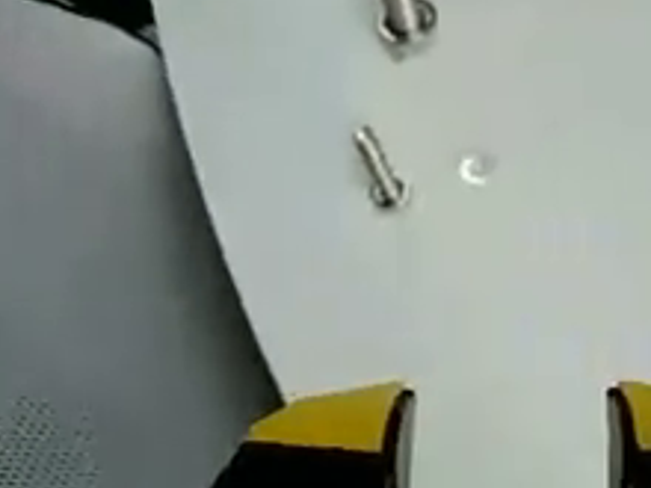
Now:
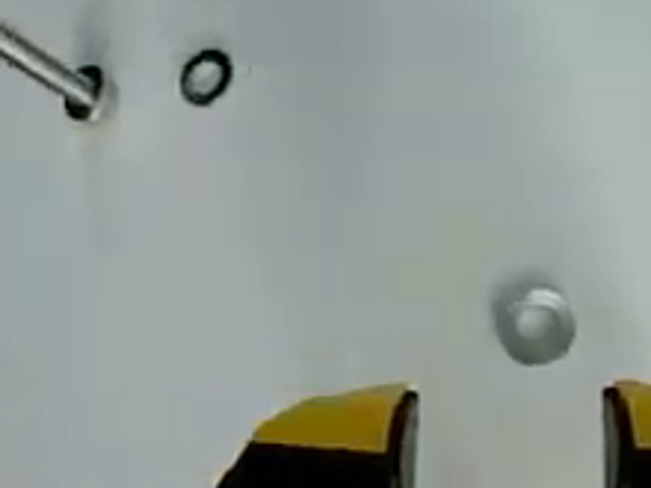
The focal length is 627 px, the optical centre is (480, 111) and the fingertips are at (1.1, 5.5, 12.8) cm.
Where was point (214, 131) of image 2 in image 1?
[492, 201]
